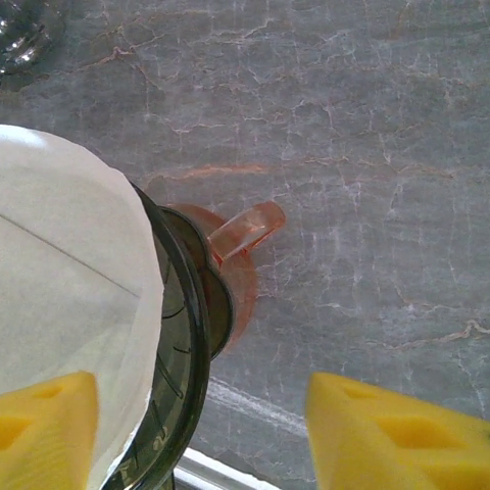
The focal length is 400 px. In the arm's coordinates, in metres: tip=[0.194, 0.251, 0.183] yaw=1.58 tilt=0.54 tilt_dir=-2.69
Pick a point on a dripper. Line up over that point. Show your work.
Dripper: at (187, 327)
Where the gripper would land: (210, 381)
Gap right in the picture ≈ -0.006 m
Gap up in the picture ≈ 0.014 m
Picture right, in the arm's axes = (cos(yaw), sin(yaw)) = (cos(1.58), sin(1.58)) = (-0.009, 1.000)
Picture up, in the arm's axes = (-sin(yaw), cos(yaw)) = (-1.000, -0.009)
Move = gap right · picture right + gap up · picture up = -0.006 · (-0.009, 1.000) + 0.014 · (-1.000, -0.009) = (-0.014, -0.006) m
New position = tip + move = (0.194, 0.251) + (-0.014, -0.006) = (0.180, 0.245) m
Length of the move = √((-0.014)² + (-0.006)²) = 0.015 m
Lined up to begin with (within 0.02 m)? 0.015 < 0.02, so yes
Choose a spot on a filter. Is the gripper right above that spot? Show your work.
Filter: at (3, 265)
Where the gripper would land: (210, 381)
Gap right in the picture ≈ -0.055 m
Gap up in the picture ≈ 0.030 m
Picture right, in the arm's axes = (cos(yaw), sin(yaw)) = (cos(1.58), sin(1.58)) = (-0.009, 1.000)
Picture up, in the arm's axes = (-sin(yaw), cos(yaw)) = (-1.000, -0.009)
Move = gap right · picture right + gap up · picture up = -0.055 · (-0.009, 1.000) + 0.030 · (-1.000, -0.009) = (-0.030, -0.055) m
New position = tip + move = (0.194, 0.251) + (-0.030, -0.055) = (0.164, 0.196) m
Length of the move = √((-0.030)² + (-0.055)²) = 0.063 m
Lined up (within 0.02 m)? 0.063 ≥ 0.02, so no
